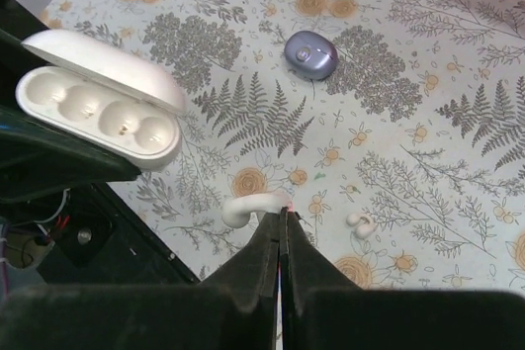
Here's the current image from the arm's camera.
What's the end-to-end length of the white charging case? In centimetres, please. Digits only.
Answer: 6.0
What's the minimum gripper opening that fits around the white charging case? In centimetres, please. Digits only.
Answer: 3.8
